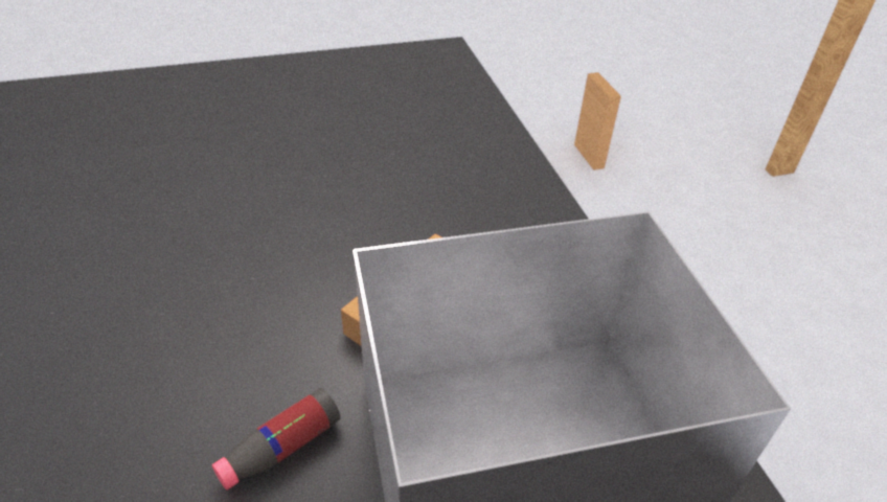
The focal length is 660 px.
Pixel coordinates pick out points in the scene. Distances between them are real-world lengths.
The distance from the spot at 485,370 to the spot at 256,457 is 290 mm.
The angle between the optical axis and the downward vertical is 48°.
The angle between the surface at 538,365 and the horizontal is 0°.
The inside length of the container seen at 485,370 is 318 mm.
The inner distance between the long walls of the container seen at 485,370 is 254 mm.
